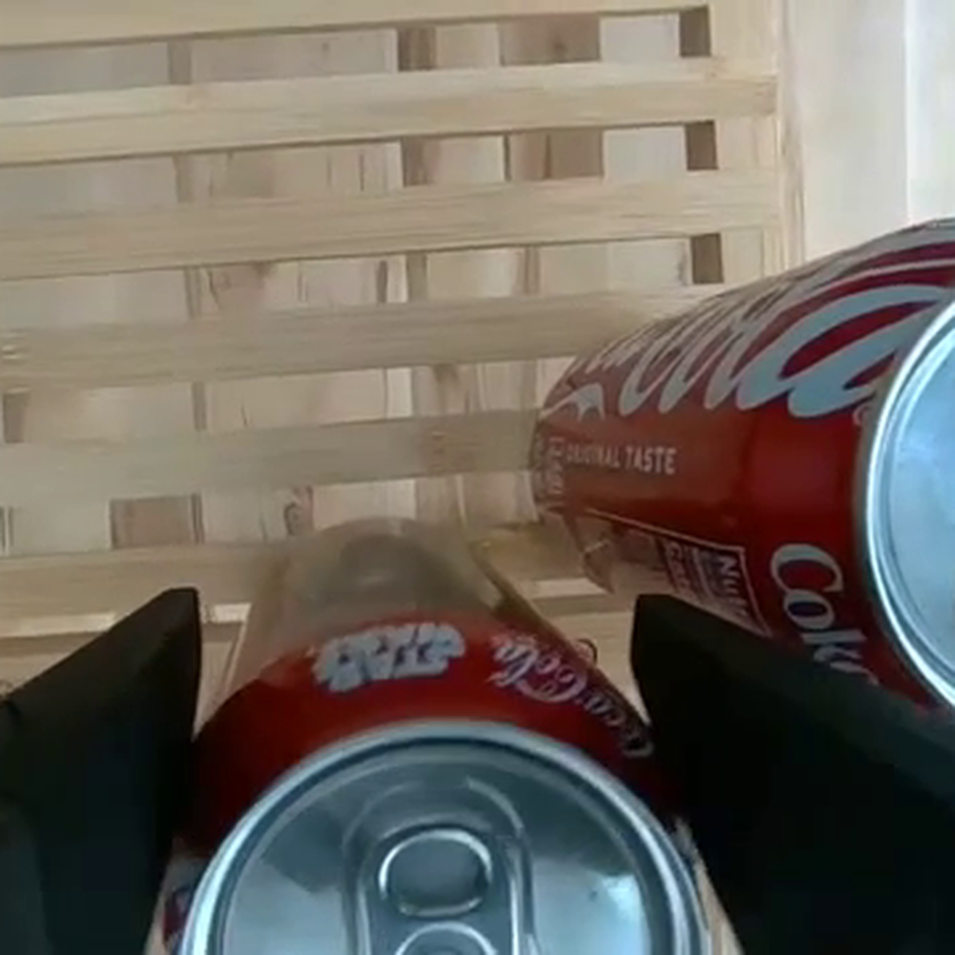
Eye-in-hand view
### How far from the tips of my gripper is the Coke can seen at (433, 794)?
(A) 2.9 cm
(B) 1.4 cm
A

